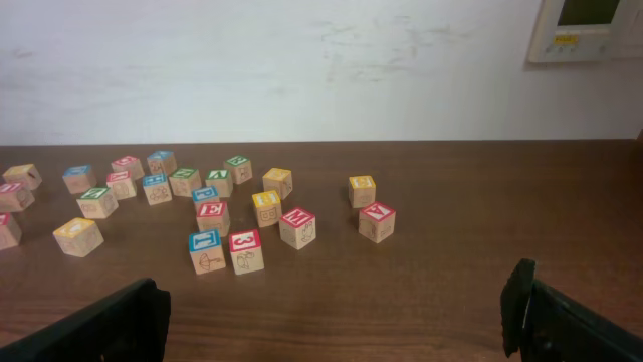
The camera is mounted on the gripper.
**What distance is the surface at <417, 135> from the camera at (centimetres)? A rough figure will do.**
In this image, the depth of the surface at <417, 135> is roughly 62 centimetres.

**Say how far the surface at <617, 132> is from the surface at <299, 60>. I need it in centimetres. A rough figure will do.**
The Euclidean distance from the surface at <617, 132> to the surface at <299, 60> measures 61 centimetres.

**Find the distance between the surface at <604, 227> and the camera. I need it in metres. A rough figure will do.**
The surface at <604, 227> lies at roughly 0.38 metres from the camera.

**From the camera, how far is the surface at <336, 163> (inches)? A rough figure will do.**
The surface at <336, 163> has a depth from the camera of 22 inches.

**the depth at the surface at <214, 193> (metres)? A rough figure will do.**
Seen from the camera, the surface at <214, 193> lies at a depth of 0.41 metres.

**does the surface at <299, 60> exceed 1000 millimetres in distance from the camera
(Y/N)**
N

